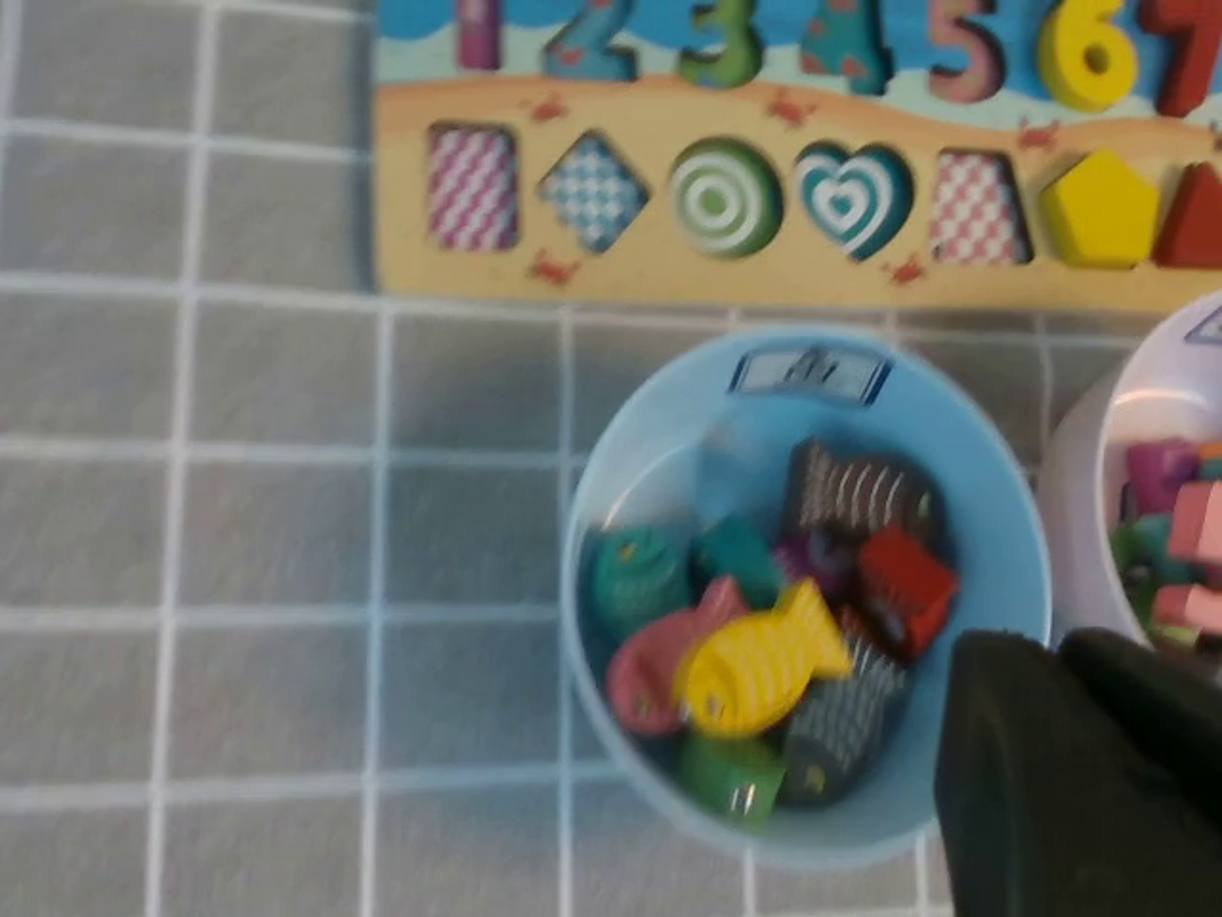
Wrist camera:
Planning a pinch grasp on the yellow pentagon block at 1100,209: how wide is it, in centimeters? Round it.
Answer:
It measures about 4 centimeters.
